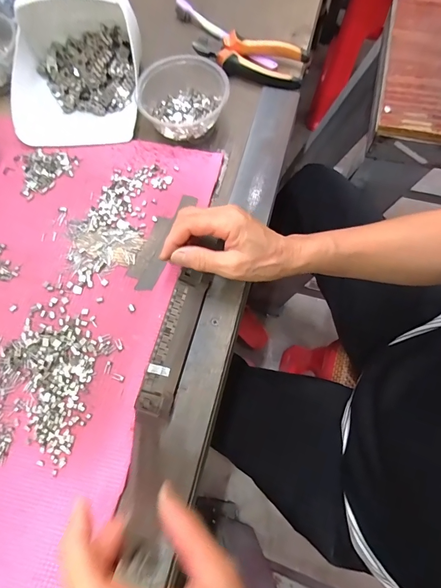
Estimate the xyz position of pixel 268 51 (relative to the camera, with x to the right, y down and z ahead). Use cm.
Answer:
(6.3, -32.0, 46.4)

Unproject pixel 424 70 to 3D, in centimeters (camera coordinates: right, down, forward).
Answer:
(29.8, -32.6, 51.4)

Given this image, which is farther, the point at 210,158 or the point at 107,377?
the point at 210,158

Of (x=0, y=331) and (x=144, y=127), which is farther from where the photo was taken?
(x=144, y=127)

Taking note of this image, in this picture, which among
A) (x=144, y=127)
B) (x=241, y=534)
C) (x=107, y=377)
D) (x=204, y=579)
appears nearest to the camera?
(x=204, y=579)

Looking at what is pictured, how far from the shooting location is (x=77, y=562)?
162 millimetres

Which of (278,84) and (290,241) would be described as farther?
(278,84)

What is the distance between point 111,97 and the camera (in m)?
0.446

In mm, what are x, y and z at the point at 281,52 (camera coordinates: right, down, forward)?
(79, -317, 461)

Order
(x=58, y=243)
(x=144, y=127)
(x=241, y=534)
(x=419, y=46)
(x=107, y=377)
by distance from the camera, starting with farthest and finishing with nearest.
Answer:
(x=241, y=534) → (x=419, y=46) → (x=144, y=127) → (x=58, y=243) → (x=107, y=377)

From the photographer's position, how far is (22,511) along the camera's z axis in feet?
1.011

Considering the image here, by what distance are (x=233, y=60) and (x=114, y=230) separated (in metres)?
0.277

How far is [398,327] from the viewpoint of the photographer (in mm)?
551

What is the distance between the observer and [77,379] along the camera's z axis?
0.341 meters

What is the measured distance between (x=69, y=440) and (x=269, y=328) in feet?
2.608

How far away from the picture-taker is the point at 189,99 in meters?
0.445

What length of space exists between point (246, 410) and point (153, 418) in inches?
12.16

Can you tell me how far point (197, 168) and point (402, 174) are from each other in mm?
345

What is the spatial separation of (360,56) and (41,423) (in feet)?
4.918

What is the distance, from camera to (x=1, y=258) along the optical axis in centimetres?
38.8

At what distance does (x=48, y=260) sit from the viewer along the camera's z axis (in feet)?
1.269

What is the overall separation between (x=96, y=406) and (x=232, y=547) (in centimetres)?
62.4

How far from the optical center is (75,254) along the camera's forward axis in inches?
15.22
